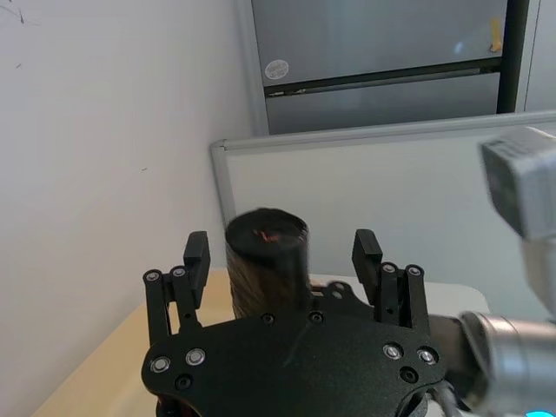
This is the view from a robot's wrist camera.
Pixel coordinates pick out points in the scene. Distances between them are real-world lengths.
Pixel x=97, y=336 and pixel x=174, y=366 are 44.7cm apart.
Of pixel x=174, y=366 and pixel x=334, y=25, the more remote from the camera is pixel x=334, y=25.
The camera sees pixel x=79, y=120 at a depth of 43.5cm.
Measured from the camera, the closer of pixel x=350, y=364 and pixel x=523, y=73 is pixel x=350, y=364.
When pixel x=516, y=91 and pixel x=97, y=336 are compared by distance to the camera, the closer is pixel x=97, y=336.
Pixel x=516, y=91 and pixel x=334, y=25 sit about 47.0cm from each other.
Measured in 3D, the distance from pixel x=523, y=73 to pixel x=350, y=364 is 95.8cm.
